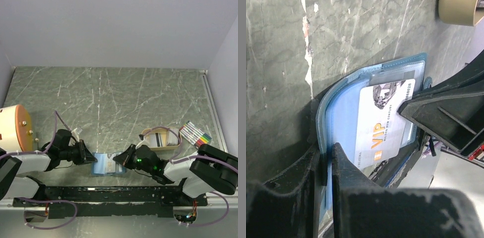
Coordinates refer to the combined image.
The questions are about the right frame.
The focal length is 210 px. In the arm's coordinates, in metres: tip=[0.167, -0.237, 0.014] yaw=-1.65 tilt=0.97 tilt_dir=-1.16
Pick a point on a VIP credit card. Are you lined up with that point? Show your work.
VIP credit card: at (382, 123)
Spot straight below the gripper: (316, 139)
Gap right in the image ≈ 0.060 m
Gap up in the image ≈ -0.005 m (measured parallel to the ground, though from here the point appears above the landing spot)
Image right, in the arm's axes = (cos(yaw), sin(yaw)) = (cos(-1.65), sin(-1.65)) = (-0.079, -0.997)
Image up, in the arm's axes = (-sin(yaw), cos(yaw)) = (0.997, -0.079)
Move = gap right × image right + gap up × image up = 0.060 × (-0.079, -0.997) + (-0.005) × (0.997, -0.079) = (-0.010, -0.059) m
Goal = tip + move = (0.167, -0.237) + (-0.010, -0.059) = (0.157, -0.296) m
Length of the move = √((-0.010)² + (-0.059)²) = 0.060 m
Lined up (within 0.02 m)? 0.060 ≥ 0.02, so no
